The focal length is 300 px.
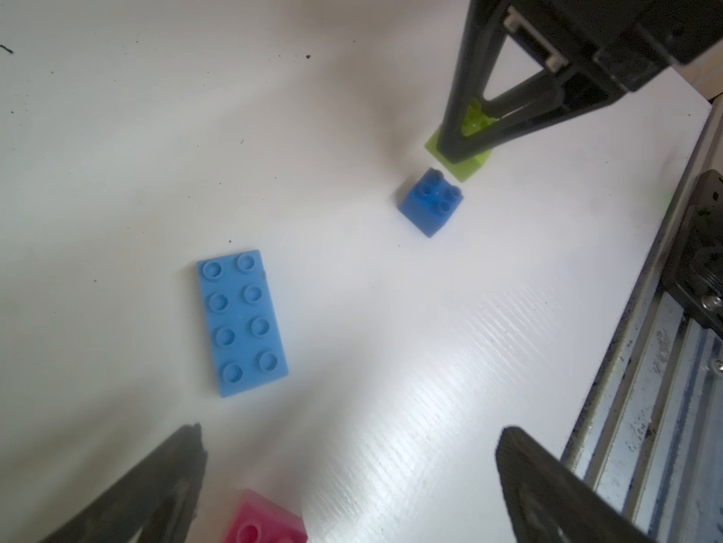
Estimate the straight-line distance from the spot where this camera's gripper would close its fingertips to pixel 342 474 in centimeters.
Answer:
7.7

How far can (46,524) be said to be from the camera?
0.118 meters

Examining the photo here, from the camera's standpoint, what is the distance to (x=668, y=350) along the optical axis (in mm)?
252

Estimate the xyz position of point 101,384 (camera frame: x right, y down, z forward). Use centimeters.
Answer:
(-12.1, 4.9, 13.7)

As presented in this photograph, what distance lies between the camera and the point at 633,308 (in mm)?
257

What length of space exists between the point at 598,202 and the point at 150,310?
36.4 cm

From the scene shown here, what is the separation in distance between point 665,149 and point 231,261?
47.4 centimetres

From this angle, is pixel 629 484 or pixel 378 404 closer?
pixel 378 404

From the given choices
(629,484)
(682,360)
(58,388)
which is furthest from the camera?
(682,360)

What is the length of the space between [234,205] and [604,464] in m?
0.281

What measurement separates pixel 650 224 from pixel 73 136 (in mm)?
463

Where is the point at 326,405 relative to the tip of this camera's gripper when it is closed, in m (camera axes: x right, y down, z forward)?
(-0.016, 0.018, 0.068)

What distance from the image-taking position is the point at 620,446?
0.686 ft

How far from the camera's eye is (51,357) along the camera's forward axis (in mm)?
134

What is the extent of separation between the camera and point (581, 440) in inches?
7.98

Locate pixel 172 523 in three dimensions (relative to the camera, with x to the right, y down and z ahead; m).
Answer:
(-0.050, 0.063, 0.079)

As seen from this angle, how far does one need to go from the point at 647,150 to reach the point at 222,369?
0.459 meters

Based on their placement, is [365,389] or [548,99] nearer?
[548,99]

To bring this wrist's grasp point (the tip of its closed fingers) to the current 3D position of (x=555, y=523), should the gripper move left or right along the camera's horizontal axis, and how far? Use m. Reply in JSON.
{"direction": "right", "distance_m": 0.049}

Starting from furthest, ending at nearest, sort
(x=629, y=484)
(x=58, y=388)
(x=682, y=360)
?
(x=682, y=360), (x=629, y=484), (x=58, y=388)

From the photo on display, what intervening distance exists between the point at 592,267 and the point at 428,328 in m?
0.166

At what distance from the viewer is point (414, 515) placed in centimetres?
16.0

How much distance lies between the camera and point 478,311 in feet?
0.693

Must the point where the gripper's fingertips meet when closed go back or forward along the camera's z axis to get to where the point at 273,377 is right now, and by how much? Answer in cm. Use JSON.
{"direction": "forward", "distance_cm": 4.7}

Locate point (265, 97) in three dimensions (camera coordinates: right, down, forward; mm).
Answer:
(-69, -117, 214)

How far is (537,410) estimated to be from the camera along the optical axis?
20.1 centimetres

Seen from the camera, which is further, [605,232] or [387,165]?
[605,232]
